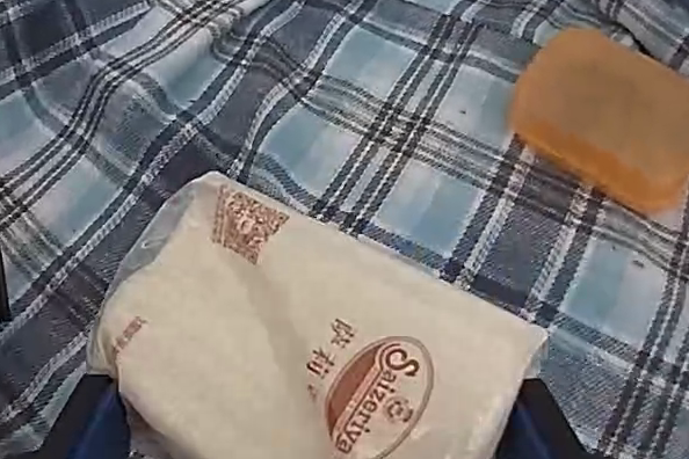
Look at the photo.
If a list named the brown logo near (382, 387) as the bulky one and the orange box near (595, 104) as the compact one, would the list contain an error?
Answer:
yes
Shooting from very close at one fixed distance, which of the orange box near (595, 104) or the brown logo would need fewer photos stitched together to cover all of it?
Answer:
the brown logo
